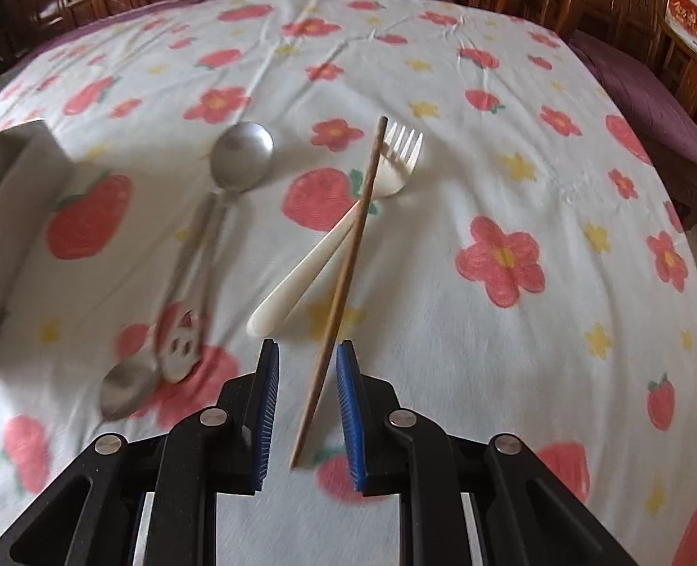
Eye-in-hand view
Is the spot at column 333, row 286 more distant from the camera than 34 centimeters? Write 1 for yes and 0 for no.
Answer:
0
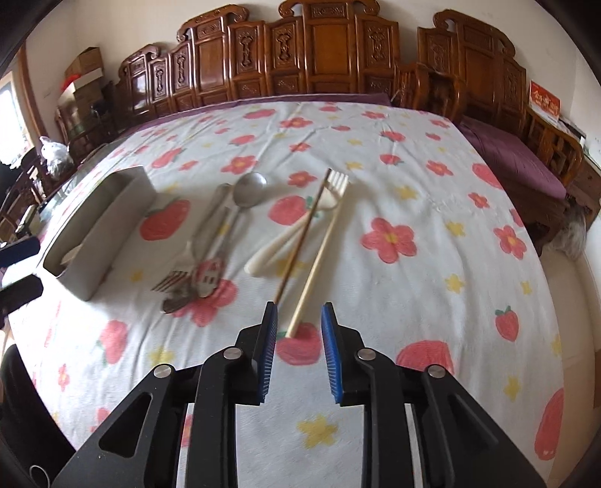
Is the spot at column 261, row 367 more distant from the camera than 12 centimeters? Write 1 for yes and 0 for no.
Answer:
0
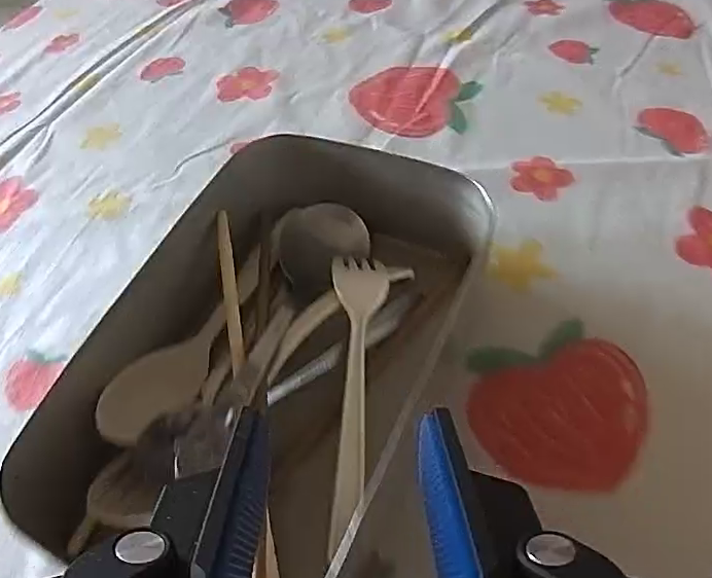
Is the spot at column 192, row 389 more distant from the camera than 50 centimeters? Write 1 for yes and 0 for no.
Answer:
0
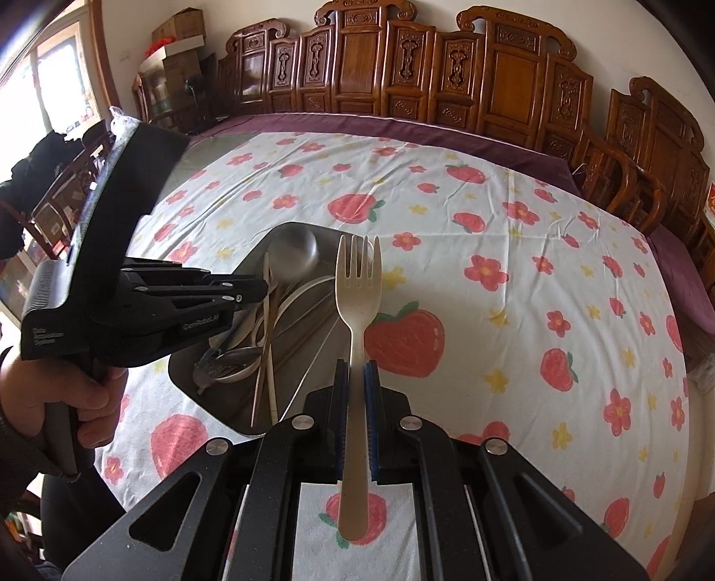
Is the spot at column 386, row 312 more distant from the camera than 70 centimeters? Write 1 for yes and 0 for no.
Answer:
0
